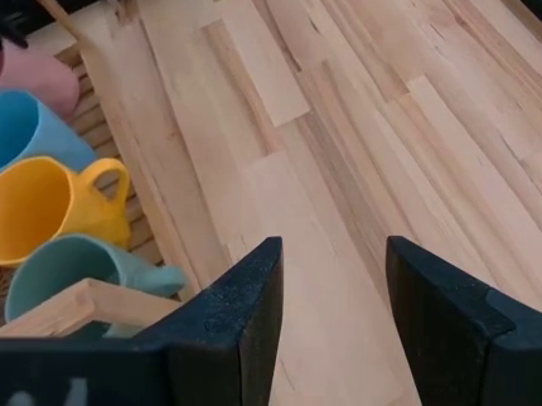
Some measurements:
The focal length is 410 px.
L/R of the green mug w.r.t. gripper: left
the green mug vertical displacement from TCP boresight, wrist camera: 10.6 centimeters down
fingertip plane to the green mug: 17.3 centimeters
